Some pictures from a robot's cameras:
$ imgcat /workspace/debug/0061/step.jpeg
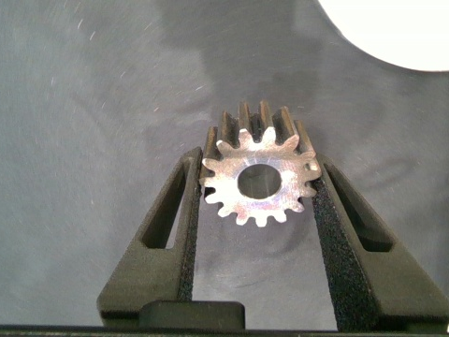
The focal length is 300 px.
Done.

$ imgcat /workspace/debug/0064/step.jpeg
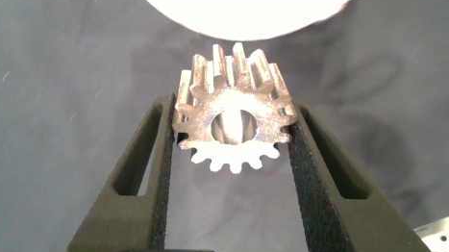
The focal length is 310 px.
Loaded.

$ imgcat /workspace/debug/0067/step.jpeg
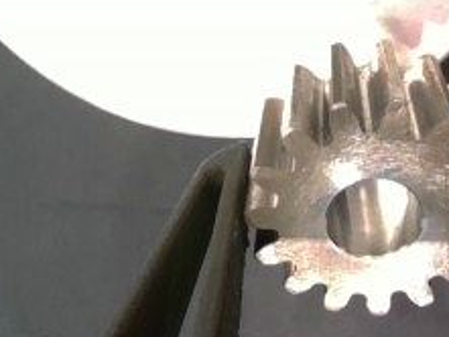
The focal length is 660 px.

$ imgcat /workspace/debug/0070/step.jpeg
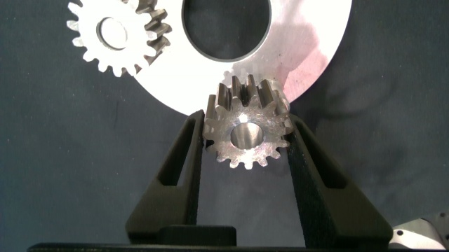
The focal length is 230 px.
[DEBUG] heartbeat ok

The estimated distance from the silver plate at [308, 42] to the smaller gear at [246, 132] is 7.2 centimetres.
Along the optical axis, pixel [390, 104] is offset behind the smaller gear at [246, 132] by 5.4 centimetres.
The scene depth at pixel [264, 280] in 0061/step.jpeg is 21.4 centimetres.
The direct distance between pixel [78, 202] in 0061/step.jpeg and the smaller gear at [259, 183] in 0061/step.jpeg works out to 12.2 centimetres.
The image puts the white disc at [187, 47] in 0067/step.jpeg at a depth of 15.8 centimetres.
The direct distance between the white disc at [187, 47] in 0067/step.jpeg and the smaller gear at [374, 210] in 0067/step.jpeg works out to 6.9 centimetres.
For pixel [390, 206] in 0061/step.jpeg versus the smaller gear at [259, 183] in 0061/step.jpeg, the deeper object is pixel [390, 206] in 0061/step.jpeg.
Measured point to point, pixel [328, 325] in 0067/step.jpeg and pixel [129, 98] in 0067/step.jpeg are 9.5 centimetres apart.
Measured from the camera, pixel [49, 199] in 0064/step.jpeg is 22.1 centimetres away.
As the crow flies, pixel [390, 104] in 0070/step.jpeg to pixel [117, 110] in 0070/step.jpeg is 20.0 centimetres.
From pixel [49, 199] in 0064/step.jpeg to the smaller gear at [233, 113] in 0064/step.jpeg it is 18.2 centimetres.
